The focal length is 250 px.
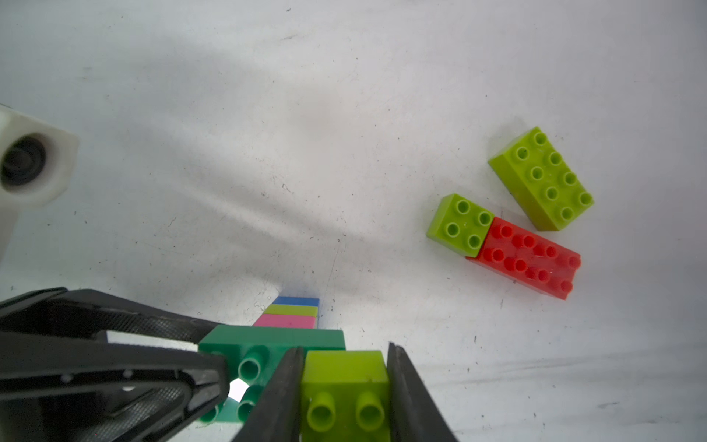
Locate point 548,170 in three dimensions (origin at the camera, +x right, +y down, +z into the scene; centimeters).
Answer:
(14.5, -3.3, 17.4)

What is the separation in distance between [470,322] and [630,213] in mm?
150

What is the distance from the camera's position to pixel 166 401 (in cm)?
9.5

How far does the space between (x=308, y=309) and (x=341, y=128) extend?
0.420 ft

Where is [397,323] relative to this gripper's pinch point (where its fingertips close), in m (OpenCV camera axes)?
(0.039, 0.021, 0.089)

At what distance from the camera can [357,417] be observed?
7.5 cm

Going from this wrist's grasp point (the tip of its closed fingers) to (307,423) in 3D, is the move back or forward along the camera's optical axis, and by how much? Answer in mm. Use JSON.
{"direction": "back", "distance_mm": 19}

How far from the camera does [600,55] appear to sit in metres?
0.200

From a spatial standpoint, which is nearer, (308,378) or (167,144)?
(308,378)

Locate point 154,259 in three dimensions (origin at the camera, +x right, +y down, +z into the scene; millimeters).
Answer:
(-142, 27, 185)

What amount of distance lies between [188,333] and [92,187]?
15.1 centimetres

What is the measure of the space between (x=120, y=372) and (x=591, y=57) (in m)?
0.348

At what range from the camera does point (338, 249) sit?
18.8 cm

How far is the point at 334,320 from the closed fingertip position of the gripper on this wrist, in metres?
0.091

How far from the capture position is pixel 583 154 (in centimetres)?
19.5

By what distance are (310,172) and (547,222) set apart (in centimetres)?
17.7

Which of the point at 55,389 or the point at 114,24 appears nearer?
the point at 55,389

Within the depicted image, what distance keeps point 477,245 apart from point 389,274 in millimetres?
63

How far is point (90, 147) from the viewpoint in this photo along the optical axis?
7.49 inches

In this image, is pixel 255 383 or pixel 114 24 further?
pixel 114 24

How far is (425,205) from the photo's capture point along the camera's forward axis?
19.1 centimetres

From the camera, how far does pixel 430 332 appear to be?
0.184 meters

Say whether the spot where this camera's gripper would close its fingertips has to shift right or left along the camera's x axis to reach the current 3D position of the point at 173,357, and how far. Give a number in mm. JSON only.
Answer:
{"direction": "left", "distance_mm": 65}

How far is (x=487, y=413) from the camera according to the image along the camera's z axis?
0.181 m

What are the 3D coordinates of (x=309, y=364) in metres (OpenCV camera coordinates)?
(-0.012, 0.046, 0.085)
